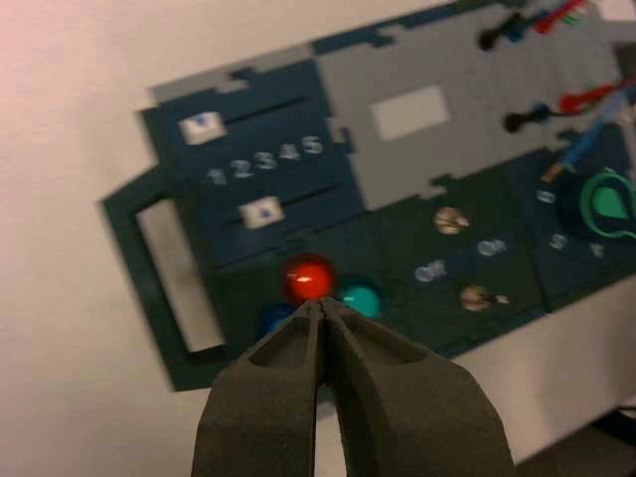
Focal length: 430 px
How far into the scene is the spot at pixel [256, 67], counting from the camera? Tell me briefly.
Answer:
Maybe 25.3 centimeters.
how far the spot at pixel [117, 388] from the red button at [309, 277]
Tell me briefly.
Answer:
About 18.1 centimeters.
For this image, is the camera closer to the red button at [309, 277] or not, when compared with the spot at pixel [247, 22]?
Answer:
Yes
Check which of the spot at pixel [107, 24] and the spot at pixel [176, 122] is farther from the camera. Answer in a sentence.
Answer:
The spot at pixel [107, 24], it's more distant.
